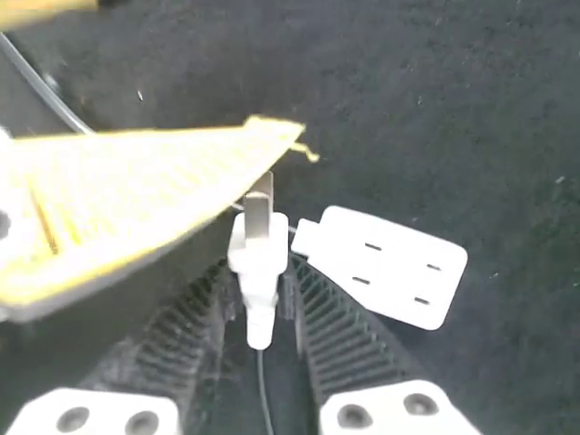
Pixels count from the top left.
Which one's nearer, the socket at (384, 266) or the plug at (258, 238)? Reply in plain English. -> Between the plug at (258, 238) and the socket at (384, 266), the nearer to the camera turns out to be the plug.
Between the point at (575, 128) and the point at (271, 286), which is further from where the shot was taken? Reply in plain English. -> Of the point at (271, 286) and the point at (575, 128), the one sitting further away is the point at (575, 128).
From the camera, how far is the point at (542, 18) (mm)? Reply in plain English. -> From the viewpoint of this photo, the point at (542, 18) is 148 mm away.
What depth would a depth sensor at the camera report for the point at (212, 10) (mm)? Reply in plain English. -> From the viewpoint of this photo, the point at (212, 10) is 148 mm away.
How far away does the point at (571, 206) sit from the point where this was shot (mm)? Reply in plain English. -> From the lens, the point at (571, 206) is about 155 mm away.
Please tell me the depth of the point at (387, 168) as seen from the camera. Measure in mm. Reply in plain English. -> The z-distance from the camera to the point at (387, 168) is 155 mm.
Along the viewing direction, how far away is the point at (499, 22) (mm)? Reply in plain English. -> The distance from the camera to the point at (499, 22) is 148 mm.
